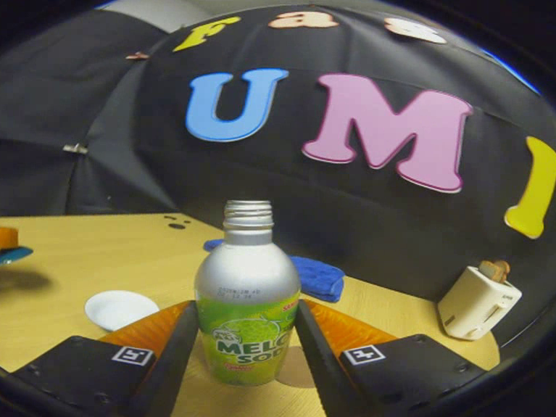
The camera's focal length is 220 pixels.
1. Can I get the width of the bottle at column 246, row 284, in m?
0.058 m
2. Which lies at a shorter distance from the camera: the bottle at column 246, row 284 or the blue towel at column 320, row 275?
The bottle
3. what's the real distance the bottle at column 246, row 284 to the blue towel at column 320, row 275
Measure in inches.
15.9 in
